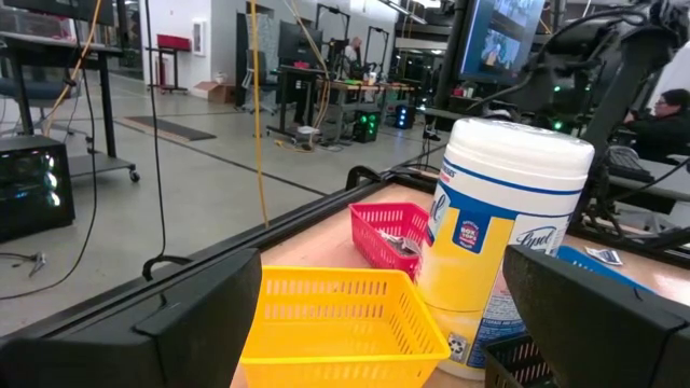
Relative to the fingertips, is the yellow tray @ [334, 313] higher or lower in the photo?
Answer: lower
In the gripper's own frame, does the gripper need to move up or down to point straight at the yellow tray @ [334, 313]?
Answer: down
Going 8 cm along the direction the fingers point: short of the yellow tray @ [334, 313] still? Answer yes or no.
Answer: yes
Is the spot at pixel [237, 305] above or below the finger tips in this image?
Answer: below
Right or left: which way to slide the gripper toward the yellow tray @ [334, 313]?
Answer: left
